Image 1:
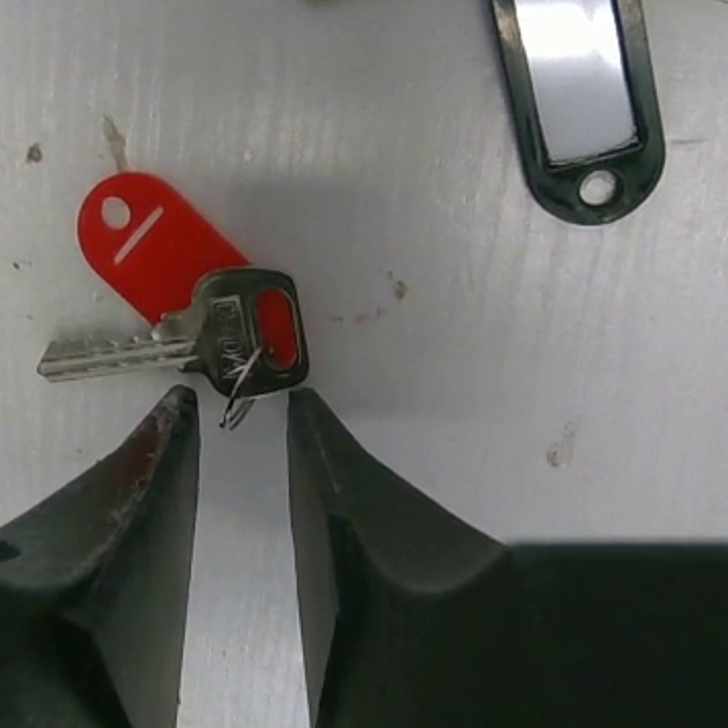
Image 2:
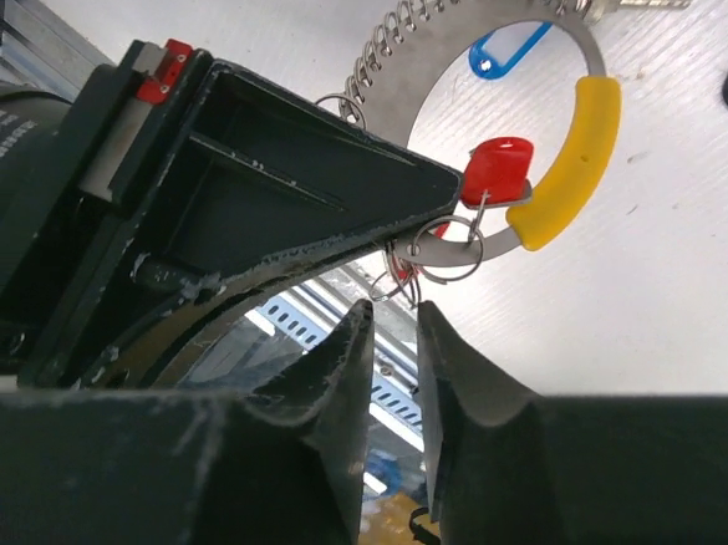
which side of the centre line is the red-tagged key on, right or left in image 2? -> right
